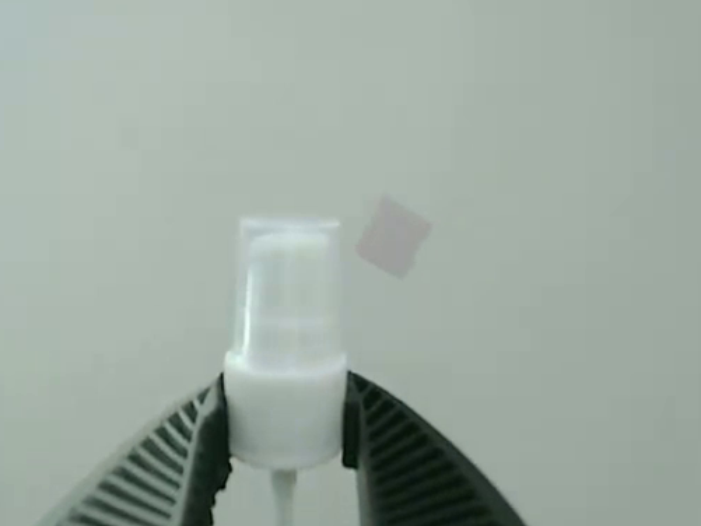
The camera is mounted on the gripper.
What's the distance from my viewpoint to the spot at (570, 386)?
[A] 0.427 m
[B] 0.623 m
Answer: [B]
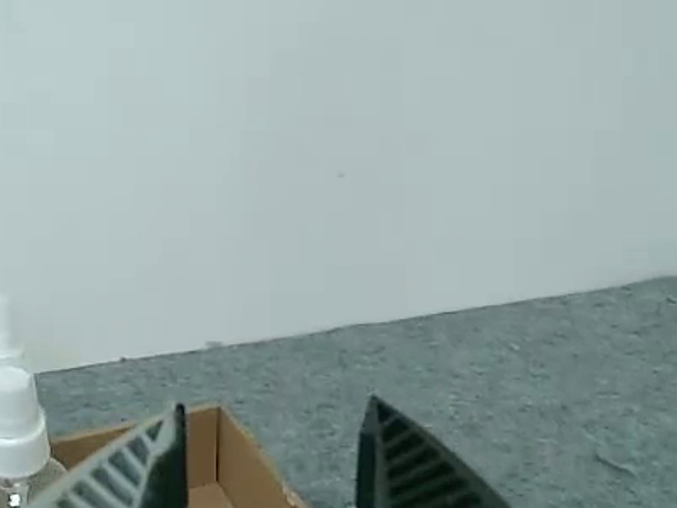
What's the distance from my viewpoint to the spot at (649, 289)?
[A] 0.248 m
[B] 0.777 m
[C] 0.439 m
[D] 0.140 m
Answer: [B]
